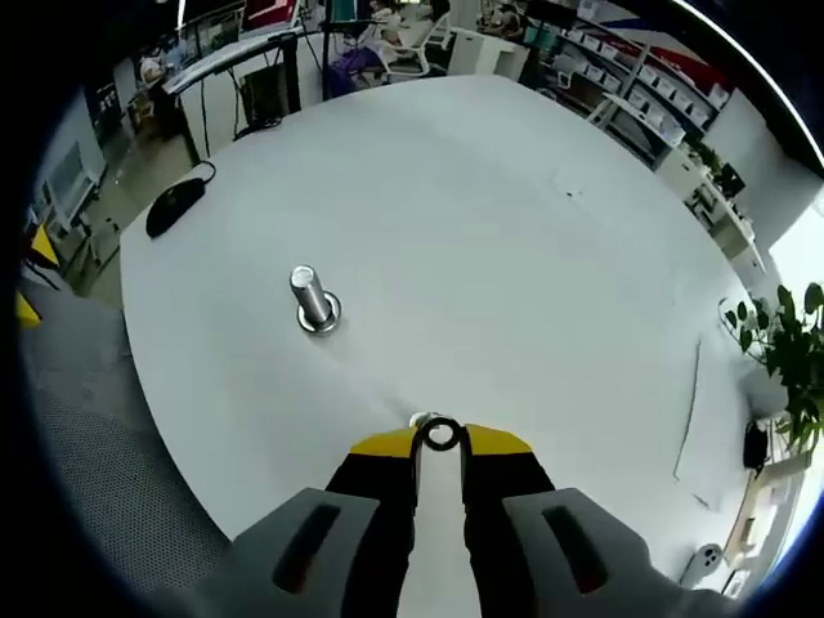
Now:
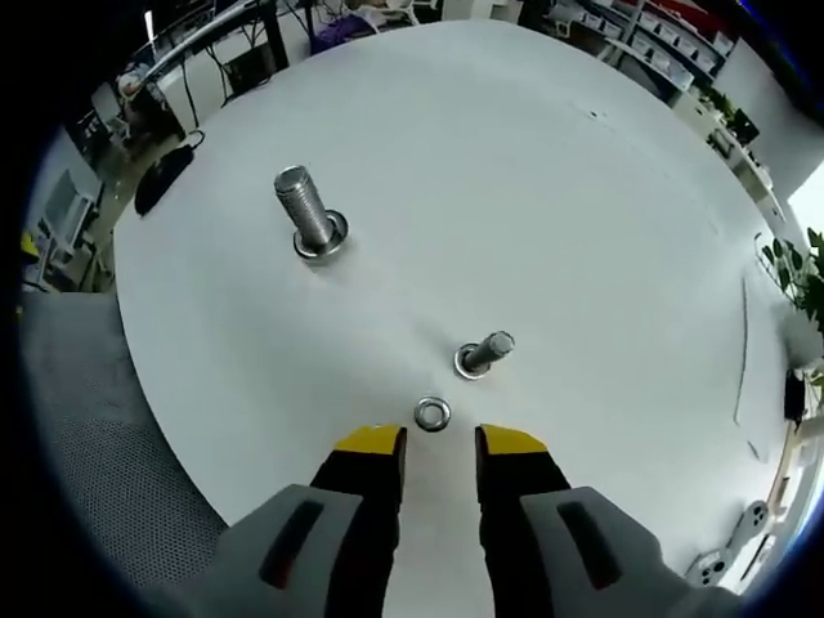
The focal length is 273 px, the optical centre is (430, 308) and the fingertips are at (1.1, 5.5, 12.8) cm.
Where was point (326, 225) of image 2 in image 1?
[324, 308]
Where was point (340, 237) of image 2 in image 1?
[335, 317]
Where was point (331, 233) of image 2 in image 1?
[328, 314]
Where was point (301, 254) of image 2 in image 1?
[303, 326]
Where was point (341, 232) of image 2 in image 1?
[336, 313]
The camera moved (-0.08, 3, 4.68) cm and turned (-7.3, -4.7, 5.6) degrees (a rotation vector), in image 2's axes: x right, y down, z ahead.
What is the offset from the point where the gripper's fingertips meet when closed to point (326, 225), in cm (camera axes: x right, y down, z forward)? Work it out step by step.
Same point in image 1: (324, 308)
Lens distortion: too large to triangulate
Depth by eye ≈ 14.2 cm
Right of the camera ≈ -5.9 cm
Down from the camera ≈ -4.7 cm
From the fingertips = (right, down, depth) − fingertips = (-5.9, -4.7, 14.2) − (1.1, 5.5, 12.8) = (-7.0, -10.2, 1.4) cm
Would closing now pinch that exact spot? no
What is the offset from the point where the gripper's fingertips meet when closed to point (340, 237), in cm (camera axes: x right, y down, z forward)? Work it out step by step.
Same point in image 1: (335, 317)
Lens distortion: too large to triangulate
Depth by eye ≈ 15.2 cm
Right of the camera ≈ -5.3 cm
Down from the camera ≈ -4.2 cm
From the fingertips = (right, down, depth) − fingertips = (-5.3, -4.2, 15.2) − (1.1, 5.5, 12.8) = (-6.4, -9.7, 2.4) cm
Would closing now pinch that exact spot? no
